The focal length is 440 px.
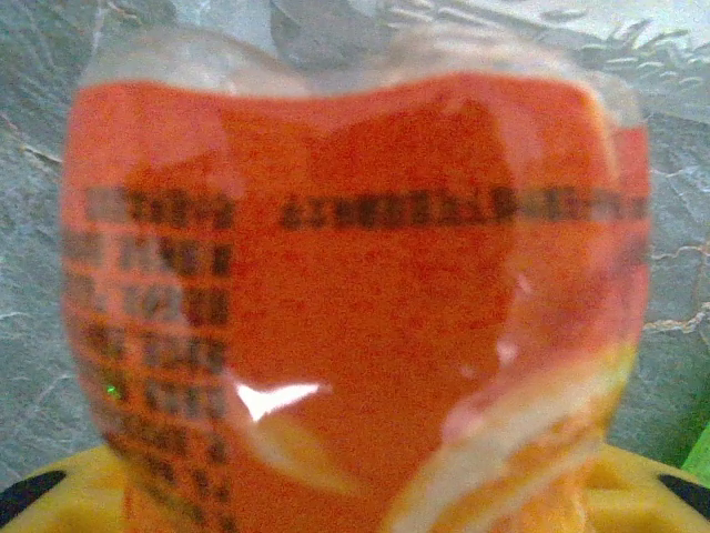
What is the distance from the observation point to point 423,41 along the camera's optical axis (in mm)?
85

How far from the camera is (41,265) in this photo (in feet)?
0.271

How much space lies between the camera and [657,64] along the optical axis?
0.091m

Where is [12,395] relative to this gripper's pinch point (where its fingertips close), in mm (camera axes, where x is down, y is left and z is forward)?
(-8, 70, -7)

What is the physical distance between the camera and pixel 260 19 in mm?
80

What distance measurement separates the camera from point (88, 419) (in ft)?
0.293

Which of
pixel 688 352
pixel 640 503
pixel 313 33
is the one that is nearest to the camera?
pixel 640 503

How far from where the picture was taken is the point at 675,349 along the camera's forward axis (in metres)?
0.104

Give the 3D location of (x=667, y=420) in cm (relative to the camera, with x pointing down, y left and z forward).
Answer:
(3.9, -7.7, 10.8)

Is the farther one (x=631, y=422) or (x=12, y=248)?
(x=631, y=422)

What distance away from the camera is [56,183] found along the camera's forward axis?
8.0cm

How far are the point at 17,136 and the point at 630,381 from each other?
14.0cm

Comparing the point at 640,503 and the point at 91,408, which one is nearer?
the point at 640,503

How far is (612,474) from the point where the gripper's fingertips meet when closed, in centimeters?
4.8

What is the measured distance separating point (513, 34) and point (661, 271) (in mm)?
63

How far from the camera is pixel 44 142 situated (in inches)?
3.10

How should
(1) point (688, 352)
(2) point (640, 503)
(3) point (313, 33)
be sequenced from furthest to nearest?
1. (1) point (688, 352)
2. (3) point (313, 33)
3. (2) point (640, 503)

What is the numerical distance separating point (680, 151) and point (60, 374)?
0.140 m

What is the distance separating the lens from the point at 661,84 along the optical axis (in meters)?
0.092

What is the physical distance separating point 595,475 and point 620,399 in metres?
0.046

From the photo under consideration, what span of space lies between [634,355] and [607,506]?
0.191 ft

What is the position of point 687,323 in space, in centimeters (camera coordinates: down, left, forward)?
(1.5, -7.9, 10.3)

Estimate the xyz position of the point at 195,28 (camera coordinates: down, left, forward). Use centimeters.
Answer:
(-4.3, 3.0, 7.9)

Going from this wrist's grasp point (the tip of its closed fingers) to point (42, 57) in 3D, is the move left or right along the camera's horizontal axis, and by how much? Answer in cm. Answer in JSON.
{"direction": "left", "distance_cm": 5.7}

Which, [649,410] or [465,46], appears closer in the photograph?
[465,46]

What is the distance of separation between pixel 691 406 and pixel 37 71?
0.160m
